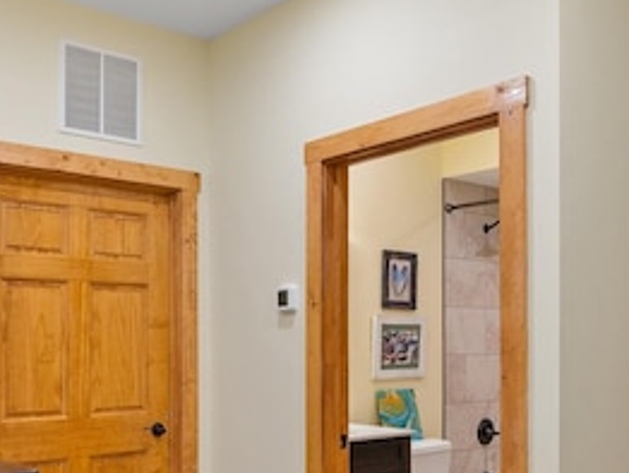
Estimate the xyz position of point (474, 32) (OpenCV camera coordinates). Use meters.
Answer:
(0.50, -0.63, 2.71)

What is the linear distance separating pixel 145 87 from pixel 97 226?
648mm

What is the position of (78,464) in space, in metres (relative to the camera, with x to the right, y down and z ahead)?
(-1.01, 0.97, 3.32)

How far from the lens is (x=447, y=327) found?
4.84 meters

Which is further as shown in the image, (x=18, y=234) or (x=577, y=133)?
(x=18, y=234)

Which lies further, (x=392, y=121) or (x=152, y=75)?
(x=152, y=75)

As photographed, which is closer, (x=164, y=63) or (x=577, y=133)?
(x=577, y=133)

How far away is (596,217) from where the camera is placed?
8.31 feet

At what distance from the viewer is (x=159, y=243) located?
145 inches

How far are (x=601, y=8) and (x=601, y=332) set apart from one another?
3.23 feet

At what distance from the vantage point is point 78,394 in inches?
132

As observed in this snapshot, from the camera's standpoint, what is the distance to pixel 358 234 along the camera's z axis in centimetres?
444

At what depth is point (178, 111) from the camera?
3.74 metres

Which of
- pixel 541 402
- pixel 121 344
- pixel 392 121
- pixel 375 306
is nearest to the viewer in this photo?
pixel 541 402

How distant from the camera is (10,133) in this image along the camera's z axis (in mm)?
3226

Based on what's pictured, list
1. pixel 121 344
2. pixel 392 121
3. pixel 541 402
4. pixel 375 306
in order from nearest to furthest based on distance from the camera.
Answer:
pixel 541 402 < pixel 392 121 < pixel 121 344 < pixel 375 306

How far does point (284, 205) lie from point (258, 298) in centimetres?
41

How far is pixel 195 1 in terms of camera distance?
11.4 feet

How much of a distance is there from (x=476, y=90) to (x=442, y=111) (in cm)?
13

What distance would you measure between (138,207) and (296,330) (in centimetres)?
97

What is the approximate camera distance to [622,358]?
8.49 feet

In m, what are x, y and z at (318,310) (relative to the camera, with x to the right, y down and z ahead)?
(0.01, 0.29, 3.12)

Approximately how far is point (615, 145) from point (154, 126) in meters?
1.93
